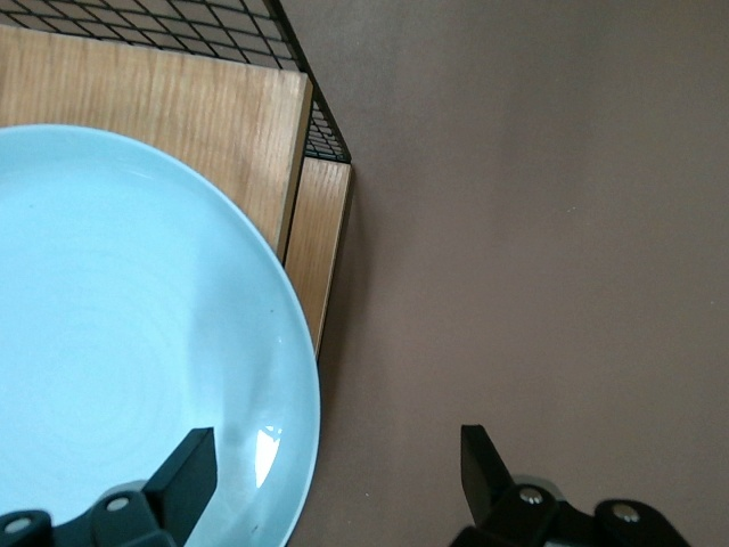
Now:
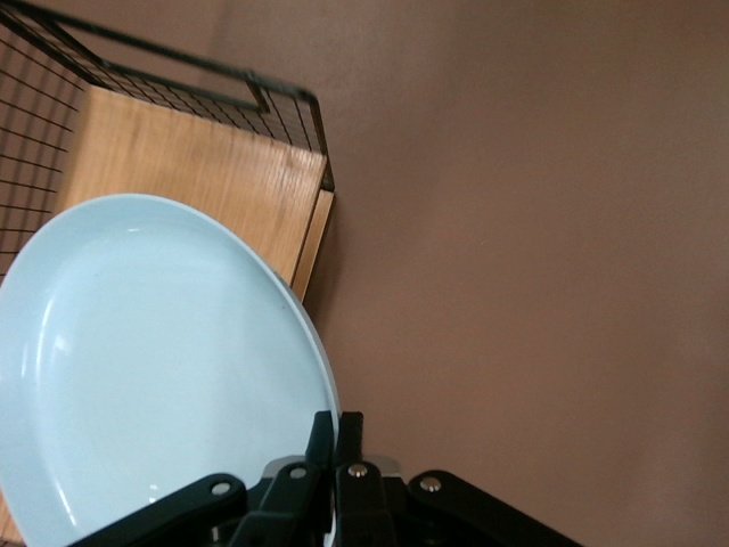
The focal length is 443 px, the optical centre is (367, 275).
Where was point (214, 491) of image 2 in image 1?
on the gripper
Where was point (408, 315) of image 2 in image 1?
[471, 321]
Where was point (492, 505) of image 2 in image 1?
on the gripper
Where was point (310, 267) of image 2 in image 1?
[327, 268]
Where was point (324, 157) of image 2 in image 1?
[303, 79]
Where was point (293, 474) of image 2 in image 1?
on the gripper
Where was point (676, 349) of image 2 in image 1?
out of view
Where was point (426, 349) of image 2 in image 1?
[501, 367]
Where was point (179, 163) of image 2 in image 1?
[72, 118]
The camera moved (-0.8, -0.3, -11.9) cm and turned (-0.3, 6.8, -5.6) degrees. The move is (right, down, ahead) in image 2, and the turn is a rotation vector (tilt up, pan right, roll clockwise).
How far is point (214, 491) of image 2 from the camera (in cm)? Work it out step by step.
Same point in image 1: it moves with the camera, so can't triangulate
Estimated depth ≈ 10.7 cm
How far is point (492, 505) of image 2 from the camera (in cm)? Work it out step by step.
Same point in image 1: it moves with the camera, so can't triangulate
Estimated depth ≈ 10.0 cm
